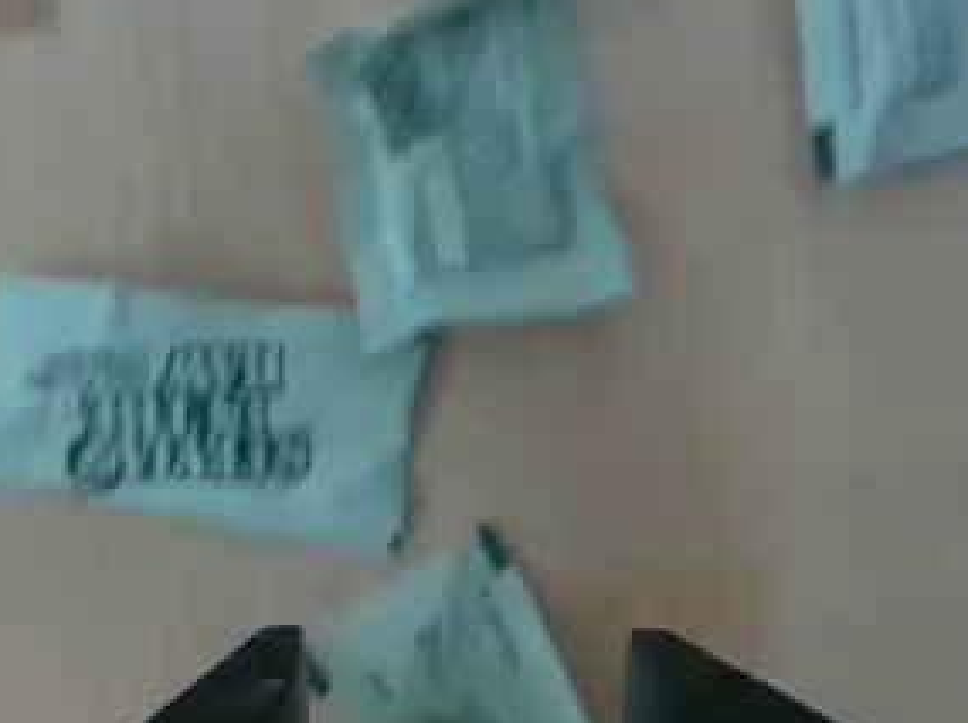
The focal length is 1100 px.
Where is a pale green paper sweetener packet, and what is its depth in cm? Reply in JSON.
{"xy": [161, 402], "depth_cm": 14.5}
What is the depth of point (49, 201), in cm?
14.6
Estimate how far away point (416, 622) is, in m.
0.152
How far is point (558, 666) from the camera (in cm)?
15.1
